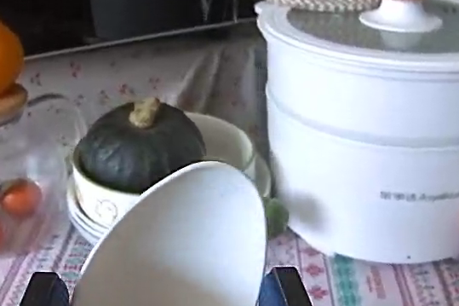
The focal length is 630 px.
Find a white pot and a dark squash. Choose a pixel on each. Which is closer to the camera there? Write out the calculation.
White pot: at (430, 67), depth ≈ 39.6 cm
Dark squash: at (137, 144), depth ≈ 49.5 cm
Compare the depths: 39.6 < 49.5
Closer: white pot
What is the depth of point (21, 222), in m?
0.57
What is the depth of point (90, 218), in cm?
50.4
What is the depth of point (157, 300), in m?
0.15
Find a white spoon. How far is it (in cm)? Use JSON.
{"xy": [165, 294], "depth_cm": 14.6}
